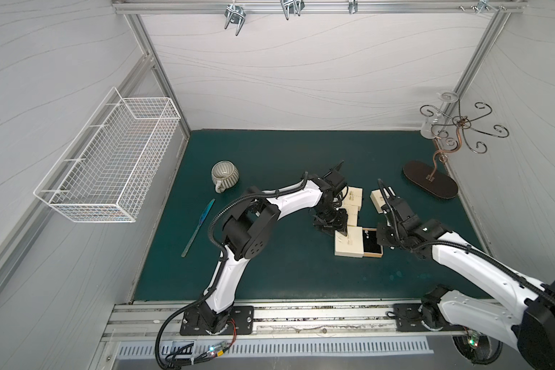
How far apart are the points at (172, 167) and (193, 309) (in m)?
0.606
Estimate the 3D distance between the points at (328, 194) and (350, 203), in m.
0.277
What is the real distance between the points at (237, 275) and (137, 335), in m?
0.401
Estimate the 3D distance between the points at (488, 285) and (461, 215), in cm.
56.7
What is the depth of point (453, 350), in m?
0.710
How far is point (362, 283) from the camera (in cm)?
82.7
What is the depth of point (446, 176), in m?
1.084
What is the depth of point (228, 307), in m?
0.649
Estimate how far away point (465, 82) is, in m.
1.049
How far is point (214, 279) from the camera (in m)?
0.616
